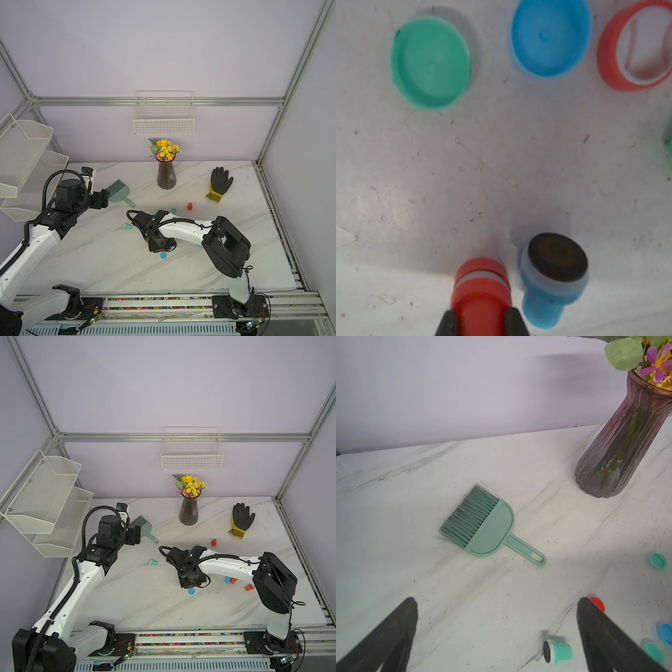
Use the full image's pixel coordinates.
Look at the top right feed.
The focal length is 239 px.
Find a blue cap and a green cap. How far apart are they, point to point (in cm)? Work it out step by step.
Blue cap: pixel (550, 28), depth ≈ 8.1 cm
Green cap: pixel (430, 63), depth ≈ 8.3 cm
Gap in the image plane ≈ 4.2 cm
Depth gap = 8.3 - 8.1 = 0.2 cm
Distance = sqrt(gap in the image plane^2 + depth gap^2) = sqrt(4.2^2 + 0.2^2) = 4.2 cm
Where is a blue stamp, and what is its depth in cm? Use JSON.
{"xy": [552, 273], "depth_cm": 9.5}
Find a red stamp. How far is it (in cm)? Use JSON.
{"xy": [480, 291], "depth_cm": 9.0}
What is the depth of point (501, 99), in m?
0.090
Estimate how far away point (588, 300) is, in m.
0.123
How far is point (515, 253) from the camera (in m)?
0.112
